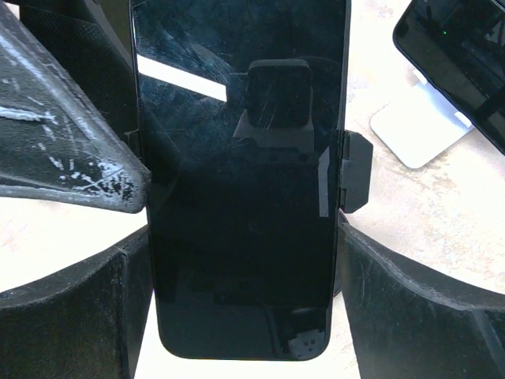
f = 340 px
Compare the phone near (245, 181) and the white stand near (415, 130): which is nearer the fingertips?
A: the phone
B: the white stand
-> A
